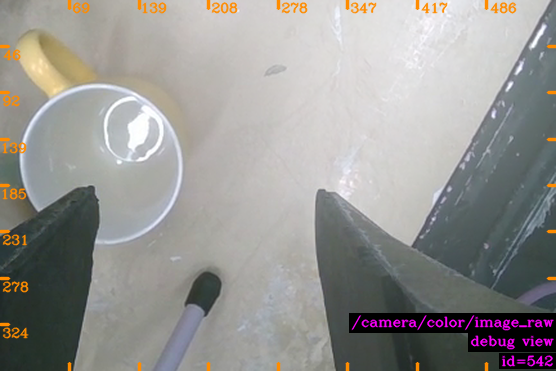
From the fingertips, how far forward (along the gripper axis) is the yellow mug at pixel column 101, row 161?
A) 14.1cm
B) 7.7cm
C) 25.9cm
A) 14.1cm

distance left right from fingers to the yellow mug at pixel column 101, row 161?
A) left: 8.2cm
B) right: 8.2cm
A) left: 8.2cm

